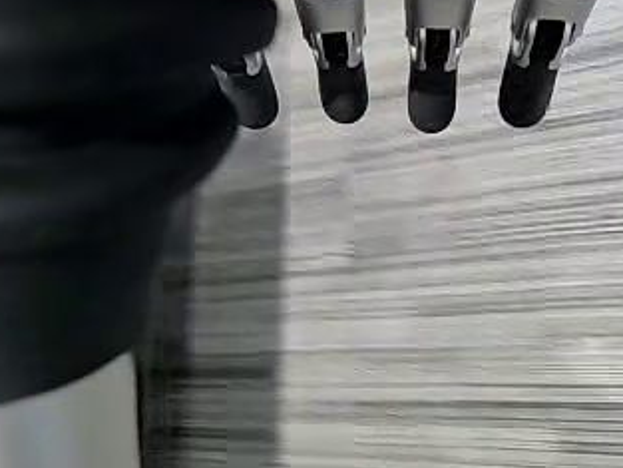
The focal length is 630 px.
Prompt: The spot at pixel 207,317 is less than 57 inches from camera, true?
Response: yep

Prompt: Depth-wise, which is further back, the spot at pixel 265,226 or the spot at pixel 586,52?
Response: spot at pixel 265,226

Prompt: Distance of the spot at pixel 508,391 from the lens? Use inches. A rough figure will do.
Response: 22

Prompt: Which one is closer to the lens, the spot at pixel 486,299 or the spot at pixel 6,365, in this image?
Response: spot at pixel 6,365

